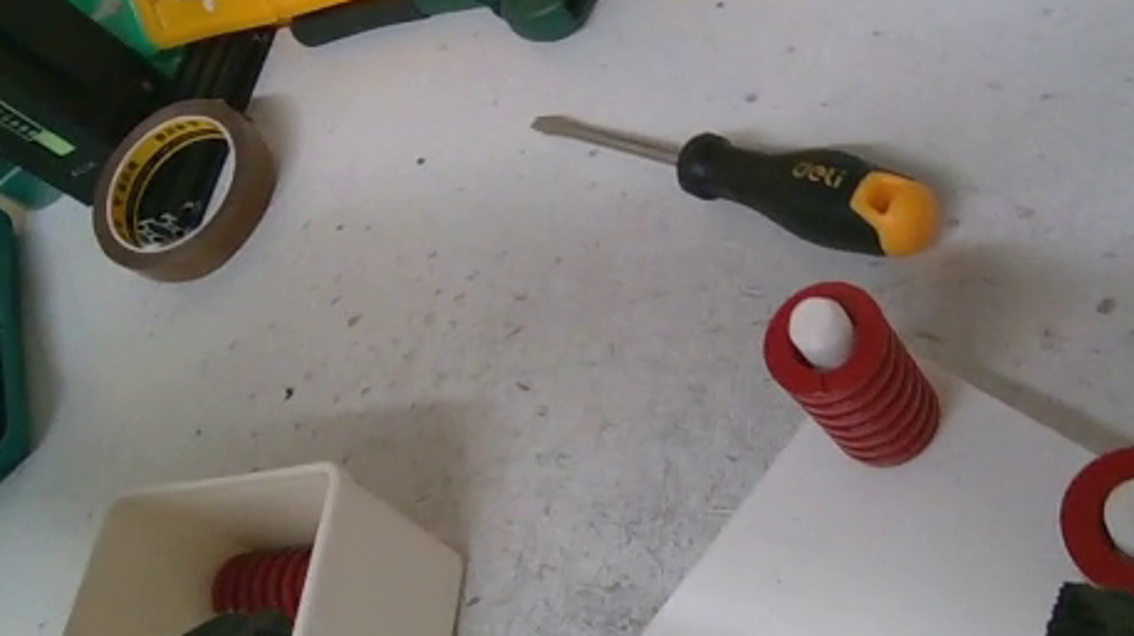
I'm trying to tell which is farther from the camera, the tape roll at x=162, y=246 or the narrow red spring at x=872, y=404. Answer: The tape roll is deeper.
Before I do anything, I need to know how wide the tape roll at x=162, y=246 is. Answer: It's about 10.0 centimetres across.
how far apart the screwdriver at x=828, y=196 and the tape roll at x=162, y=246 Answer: 35.9 centimetres
